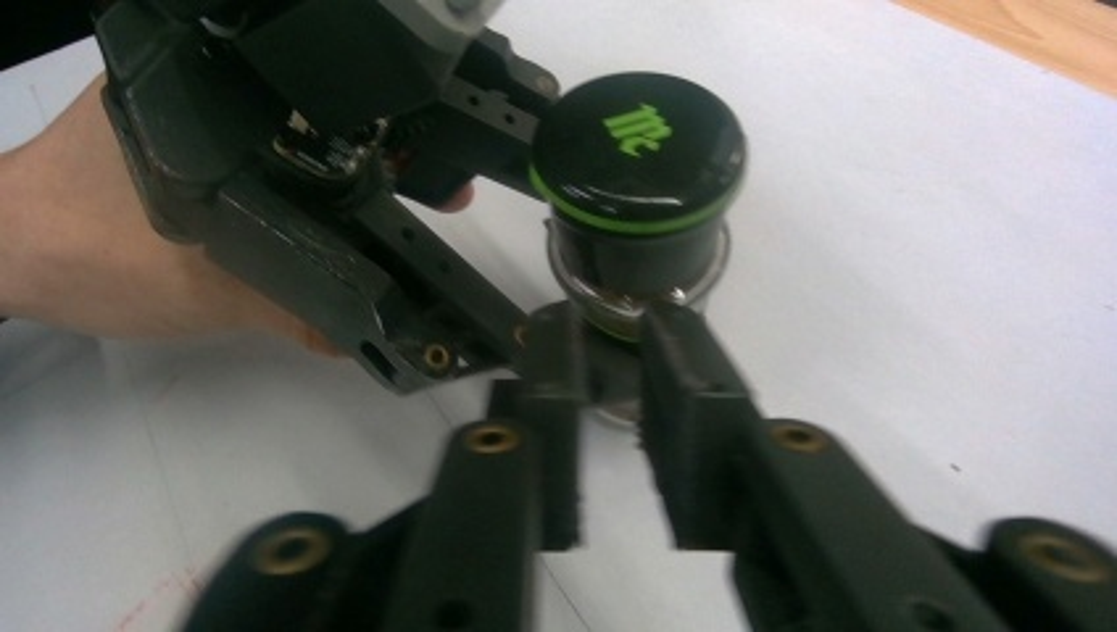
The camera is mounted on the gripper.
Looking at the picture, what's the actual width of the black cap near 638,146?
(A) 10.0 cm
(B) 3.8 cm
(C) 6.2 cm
B
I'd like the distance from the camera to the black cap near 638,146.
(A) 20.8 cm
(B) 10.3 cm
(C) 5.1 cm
B
